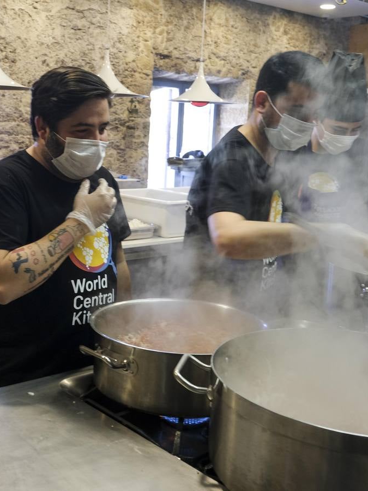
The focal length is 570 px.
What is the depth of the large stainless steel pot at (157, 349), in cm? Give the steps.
Edges: (91, 326), (265, 326)
Real span ≈ 33.4 cm
Span in the image = 265 − 91 = 174 px
Depth = focal length × real span / span in the image = 570 × 33.4 / 174 = 109.4 cm
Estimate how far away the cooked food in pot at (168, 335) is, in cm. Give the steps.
Edges: (120, 335), (226, 340)
Real span ≈ 26.0 cm
Span in the image = √((226 − 120)² + (340 − 335)²) = 106 px
Depth = focal length × real span / span in the image = 570 × 26.0 / 106 = 139.8 cm
